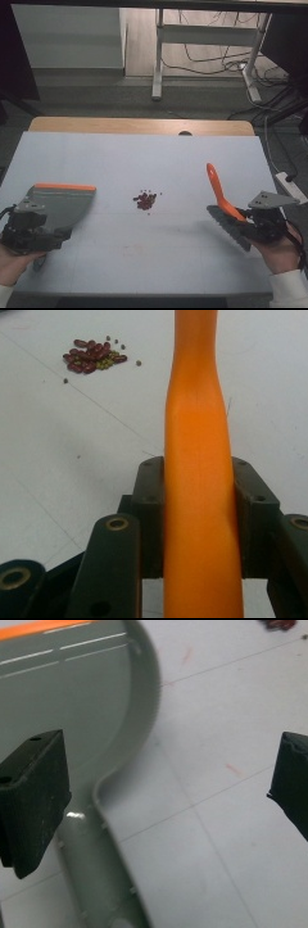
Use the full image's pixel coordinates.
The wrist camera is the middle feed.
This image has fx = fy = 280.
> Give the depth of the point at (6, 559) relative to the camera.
Approx. 18.4 centimetres
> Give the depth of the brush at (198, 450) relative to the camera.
Approx. 9.2 centimetres
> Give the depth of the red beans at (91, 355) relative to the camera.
Approx. 28.9 centimetres
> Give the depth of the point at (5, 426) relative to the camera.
Approx. 24.6 centimetres
